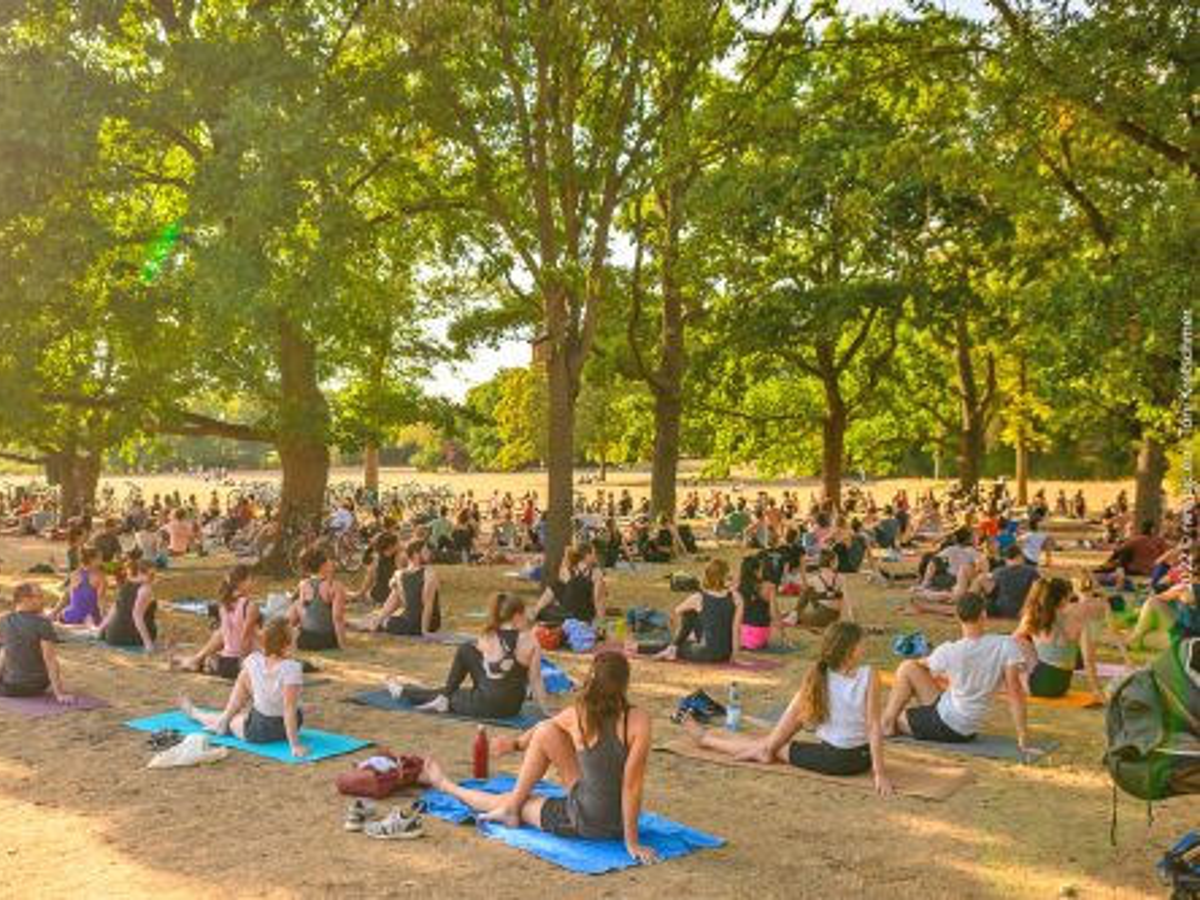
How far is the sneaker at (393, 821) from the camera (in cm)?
723.0
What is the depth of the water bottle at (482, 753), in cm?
846.1
